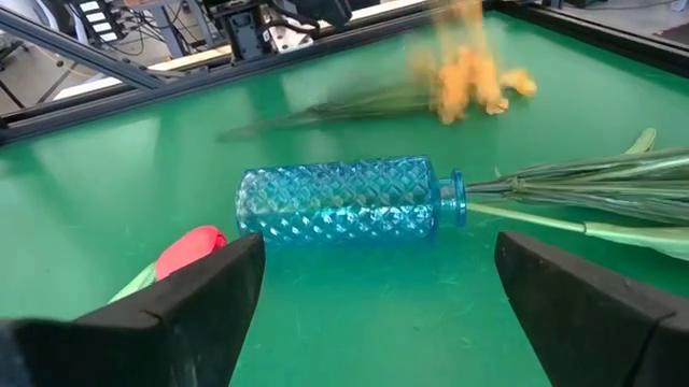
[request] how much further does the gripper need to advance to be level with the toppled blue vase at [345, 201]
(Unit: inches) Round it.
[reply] 4 in.
